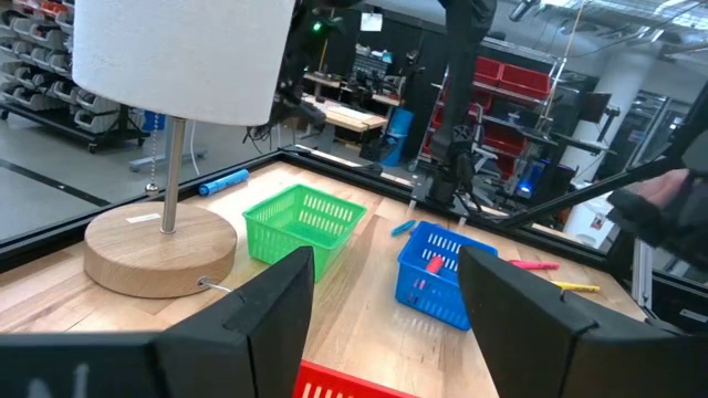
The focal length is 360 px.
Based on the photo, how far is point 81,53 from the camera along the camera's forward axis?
26.6cm

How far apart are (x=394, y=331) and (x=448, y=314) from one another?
7.0 centimetres

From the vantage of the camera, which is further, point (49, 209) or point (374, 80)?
point (374, 80)

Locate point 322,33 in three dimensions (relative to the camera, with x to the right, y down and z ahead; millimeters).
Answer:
(-50, -247, 521)

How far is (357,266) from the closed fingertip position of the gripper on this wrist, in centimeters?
37.4

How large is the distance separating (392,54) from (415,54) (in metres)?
0.327

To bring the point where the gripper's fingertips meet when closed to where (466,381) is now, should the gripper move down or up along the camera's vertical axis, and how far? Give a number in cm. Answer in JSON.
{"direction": "down", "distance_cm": 14.9}

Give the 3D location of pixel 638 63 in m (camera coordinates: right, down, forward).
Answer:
(3.017, -1.493, 3.790)

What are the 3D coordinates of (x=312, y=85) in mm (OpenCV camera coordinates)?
(-616, -1628, 4966)

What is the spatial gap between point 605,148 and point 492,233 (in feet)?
11.397

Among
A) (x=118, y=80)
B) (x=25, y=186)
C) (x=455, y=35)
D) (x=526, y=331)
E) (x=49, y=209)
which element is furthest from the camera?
(x=25, y=186)

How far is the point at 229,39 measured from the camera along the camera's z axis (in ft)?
0.883

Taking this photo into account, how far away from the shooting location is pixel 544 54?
13.850 feet

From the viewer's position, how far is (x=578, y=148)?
138.20 inches

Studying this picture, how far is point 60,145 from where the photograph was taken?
276.8 cm

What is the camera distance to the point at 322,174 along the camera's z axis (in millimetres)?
808

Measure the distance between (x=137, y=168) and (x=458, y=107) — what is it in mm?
2823

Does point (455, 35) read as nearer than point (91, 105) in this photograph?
Yes

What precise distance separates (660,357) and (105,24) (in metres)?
0.335

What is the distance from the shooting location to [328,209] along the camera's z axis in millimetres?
533

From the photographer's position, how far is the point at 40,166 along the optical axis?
2.378 metres

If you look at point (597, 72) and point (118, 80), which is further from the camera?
point (597, 72)

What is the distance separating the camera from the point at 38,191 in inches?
82.46

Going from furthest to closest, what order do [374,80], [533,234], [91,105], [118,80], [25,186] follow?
[374,80] > [91,105] > [25,186] > [533,234] > [118,80]

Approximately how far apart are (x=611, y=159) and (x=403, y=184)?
372.7 cm

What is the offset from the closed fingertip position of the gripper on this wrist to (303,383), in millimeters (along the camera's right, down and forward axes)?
(-45, 98, 121)

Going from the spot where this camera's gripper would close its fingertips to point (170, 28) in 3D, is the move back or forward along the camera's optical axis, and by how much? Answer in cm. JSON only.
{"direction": "forward", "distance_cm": 14.4}
